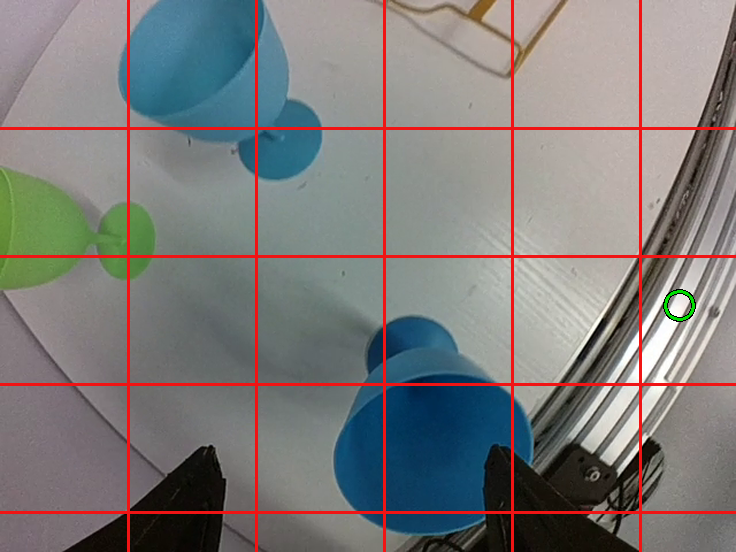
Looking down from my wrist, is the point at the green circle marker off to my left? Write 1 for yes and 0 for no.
0

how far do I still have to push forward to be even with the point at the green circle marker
Still 17.6 cm.

